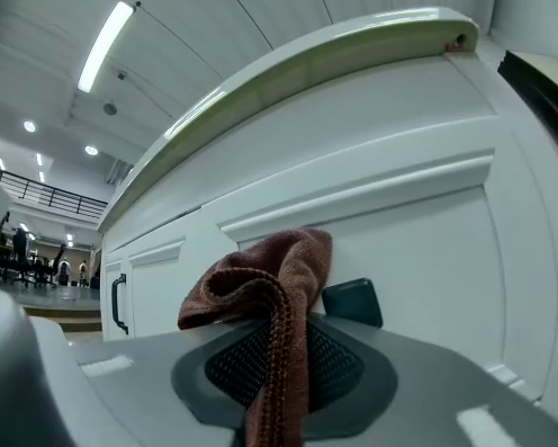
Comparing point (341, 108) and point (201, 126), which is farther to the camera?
point (201, 126)

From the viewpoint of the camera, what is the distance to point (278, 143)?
0.496ft

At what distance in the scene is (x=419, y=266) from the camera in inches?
3.24

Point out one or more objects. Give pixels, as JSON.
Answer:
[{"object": "ribbed ceiling", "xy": [273, 2]}]

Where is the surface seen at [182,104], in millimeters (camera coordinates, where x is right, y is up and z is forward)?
(-1471, 1788, 2107)

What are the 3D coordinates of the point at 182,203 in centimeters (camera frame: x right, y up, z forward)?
(-12.8, 2.7, 21.2)

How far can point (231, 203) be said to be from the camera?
158 mm

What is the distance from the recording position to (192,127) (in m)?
0.19

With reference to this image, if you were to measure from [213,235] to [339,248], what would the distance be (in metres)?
0.12

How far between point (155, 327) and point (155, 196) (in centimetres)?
21.4

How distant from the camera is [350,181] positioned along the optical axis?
107mm

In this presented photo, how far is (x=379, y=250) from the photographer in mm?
97

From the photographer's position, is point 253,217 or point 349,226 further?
point 253,217

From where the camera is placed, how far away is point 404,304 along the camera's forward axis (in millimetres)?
82

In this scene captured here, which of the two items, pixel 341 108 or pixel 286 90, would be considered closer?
pixel 341 108

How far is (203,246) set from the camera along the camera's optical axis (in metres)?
0.17

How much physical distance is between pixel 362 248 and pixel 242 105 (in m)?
0.19

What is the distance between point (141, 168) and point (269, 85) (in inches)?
10.14
